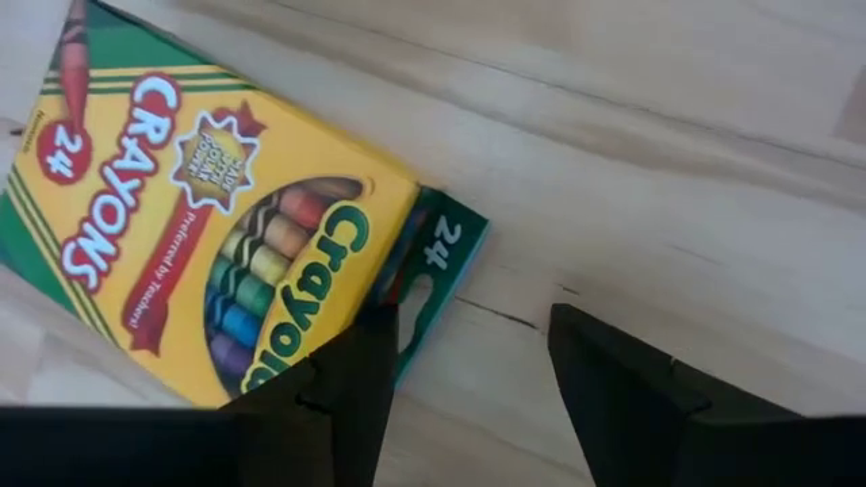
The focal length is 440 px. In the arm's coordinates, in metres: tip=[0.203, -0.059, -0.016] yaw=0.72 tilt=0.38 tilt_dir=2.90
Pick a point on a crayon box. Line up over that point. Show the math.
Crayon box: pixel (211, 225)
Where the gripper would land: (477, 318)
Gap right in the picture ≈ -0.054 m
Gap up in the picture ≈ 0.023 m
Picture right, in the arm's axes = (cos(yaw), sin(yaw)) = (cos(0.72), sin(0.72)) = (0.752, 0.659)
Picture up, in the arm's axes = (-sin(yaw), cos(yaw)) = (-0.659, 0.752)
Move = gap right · picture right + gap up · picture up = -0.054 · (0.752, 0.659) + 0.023 · (-0.659, 0.752) = (-0.056, -0.018) m
Goal = tip + move = (0.203, -0.059) + (-0.056, -0.018) = (0.147, -0.077) m
Length of the move = √((-0.056)² + (-0.018)²) = 0.059 m
Already lined up (within 0.02 m)? 0.059 ≥ 0.02, so no
